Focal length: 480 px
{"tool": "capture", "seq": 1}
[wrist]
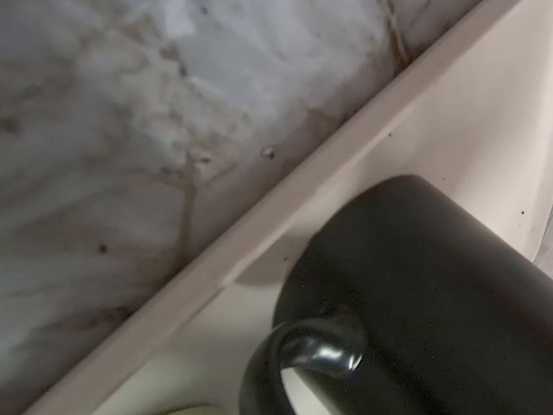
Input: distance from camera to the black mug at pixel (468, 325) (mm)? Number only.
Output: 112
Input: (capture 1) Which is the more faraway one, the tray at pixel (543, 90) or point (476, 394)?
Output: tray at pixel (543, 90)
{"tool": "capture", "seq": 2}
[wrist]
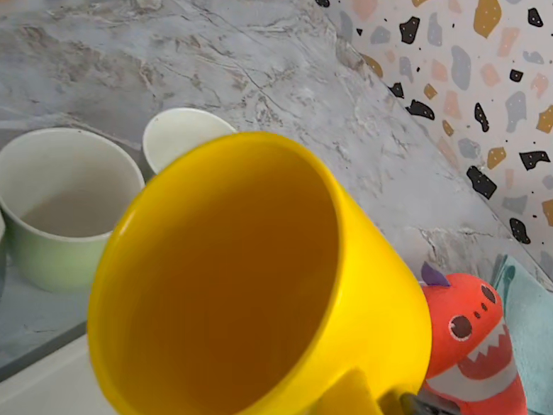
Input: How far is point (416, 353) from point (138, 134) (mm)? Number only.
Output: 434
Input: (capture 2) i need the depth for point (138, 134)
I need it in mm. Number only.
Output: 528
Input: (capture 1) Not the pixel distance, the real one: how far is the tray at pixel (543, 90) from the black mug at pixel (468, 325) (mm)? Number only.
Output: 134
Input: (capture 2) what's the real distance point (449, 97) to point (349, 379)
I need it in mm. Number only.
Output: 691
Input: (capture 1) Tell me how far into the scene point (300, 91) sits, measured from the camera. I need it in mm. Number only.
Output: 113
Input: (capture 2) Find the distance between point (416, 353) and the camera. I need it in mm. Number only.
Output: 143
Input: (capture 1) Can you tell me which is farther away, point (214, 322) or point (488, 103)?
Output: point (488, 103)
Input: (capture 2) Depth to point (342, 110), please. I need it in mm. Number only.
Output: 656
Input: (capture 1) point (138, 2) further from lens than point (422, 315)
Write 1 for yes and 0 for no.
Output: 0
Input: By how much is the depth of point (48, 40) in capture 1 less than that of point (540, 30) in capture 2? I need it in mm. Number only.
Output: 516
